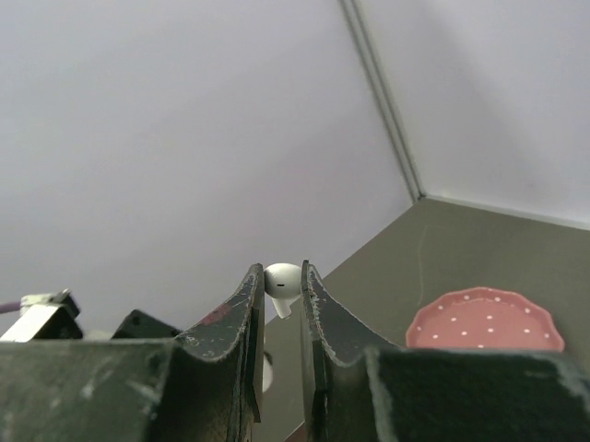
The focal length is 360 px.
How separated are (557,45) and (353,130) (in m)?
0.401

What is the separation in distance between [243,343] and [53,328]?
242 mm

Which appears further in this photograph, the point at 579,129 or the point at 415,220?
the point at 415,220

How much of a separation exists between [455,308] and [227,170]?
0.478 meters

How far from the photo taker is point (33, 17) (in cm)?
53.3

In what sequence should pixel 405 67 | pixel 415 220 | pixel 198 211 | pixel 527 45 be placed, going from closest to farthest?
pixel 527 45
pixel 198 211
pixel 405 67
pixel 415 220

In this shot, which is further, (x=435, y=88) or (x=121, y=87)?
(x=435, y=88)

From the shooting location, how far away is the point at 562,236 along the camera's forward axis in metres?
0.606

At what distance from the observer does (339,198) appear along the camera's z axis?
2.781 feet

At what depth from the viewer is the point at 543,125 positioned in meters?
0.588

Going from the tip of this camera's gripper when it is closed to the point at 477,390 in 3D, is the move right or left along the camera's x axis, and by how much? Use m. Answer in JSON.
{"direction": "right", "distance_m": 0.020}

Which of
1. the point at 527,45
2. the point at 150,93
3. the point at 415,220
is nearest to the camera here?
the point at 527,45

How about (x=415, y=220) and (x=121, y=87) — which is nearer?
(x=121, y=87)

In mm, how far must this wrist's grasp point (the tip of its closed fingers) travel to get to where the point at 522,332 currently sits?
479

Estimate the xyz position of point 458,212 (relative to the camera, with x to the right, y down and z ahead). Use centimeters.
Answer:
(36.1, -2.6, 79.3)

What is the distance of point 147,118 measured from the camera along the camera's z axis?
63.0 centimetres

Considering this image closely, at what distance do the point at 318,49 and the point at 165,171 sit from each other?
402mm

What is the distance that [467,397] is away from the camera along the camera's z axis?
0.031 metres

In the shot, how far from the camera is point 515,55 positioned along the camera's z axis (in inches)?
22.01

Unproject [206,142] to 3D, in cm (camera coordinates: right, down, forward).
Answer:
(-16.6, -15.5, 68.4)

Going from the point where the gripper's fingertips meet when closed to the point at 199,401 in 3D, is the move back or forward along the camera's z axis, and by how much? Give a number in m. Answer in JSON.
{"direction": "back", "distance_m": 0.104}

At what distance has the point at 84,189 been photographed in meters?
0.606

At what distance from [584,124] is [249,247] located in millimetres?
612

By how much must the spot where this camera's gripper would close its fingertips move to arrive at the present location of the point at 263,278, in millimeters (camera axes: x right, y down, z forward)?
(-8, -1, -20)

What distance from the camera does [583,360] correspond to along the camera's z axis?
43.6 cm

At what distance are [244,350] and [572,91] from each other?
25.80 inches

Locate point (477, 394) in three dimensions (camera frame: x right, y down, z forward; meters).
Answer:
(0.016, 0.015, 0.031)
